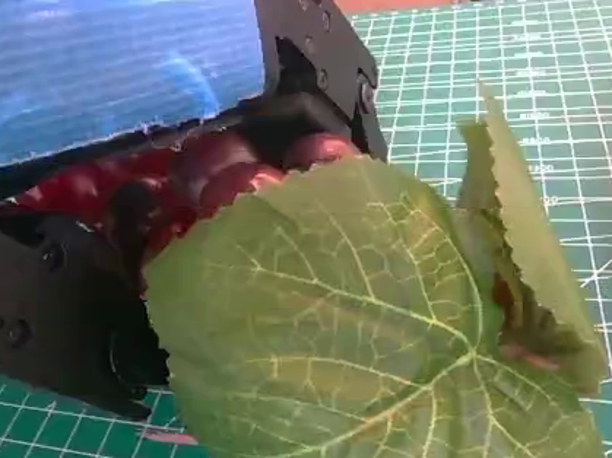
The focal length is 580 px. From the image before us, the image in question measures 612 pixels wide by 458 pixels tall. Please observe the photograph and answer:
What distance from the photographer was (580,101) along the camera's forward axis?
23.5 centimetres

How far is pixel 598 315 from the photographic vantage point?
156 millimetres

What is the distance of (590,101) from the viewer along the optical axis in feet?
0.766

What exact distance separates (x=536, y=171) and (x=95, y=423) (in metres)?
0.166

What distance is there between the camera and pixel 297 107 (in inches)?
4.85

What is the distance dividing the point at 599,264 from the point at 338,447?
0.126 metres

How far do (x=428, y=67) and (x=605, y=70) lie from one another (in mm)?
73

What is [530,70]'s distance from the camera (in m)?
0.259

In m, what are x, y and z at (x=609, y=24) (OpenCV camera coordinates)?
(0.140, -0.095, 0.278)

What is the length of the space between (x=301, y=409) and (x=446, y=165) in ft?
0.523

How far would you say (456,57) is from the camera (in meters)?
0.279

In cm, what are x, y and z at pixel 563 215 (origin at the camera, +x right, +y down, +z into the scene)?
(8.1, -0.4, 18.8)

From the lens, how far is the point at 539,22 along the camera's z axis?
0.292 m

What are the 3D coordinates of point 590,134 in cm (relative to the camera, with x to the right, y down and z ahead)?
(10.4, -3.4, 21.7)

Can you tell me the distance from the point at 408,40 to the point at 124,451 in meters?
0.243

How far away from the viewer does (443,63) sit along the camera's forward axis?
0.911ft

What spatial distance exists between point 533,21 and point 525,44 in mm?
25

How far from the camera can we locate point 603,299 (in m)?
0.160
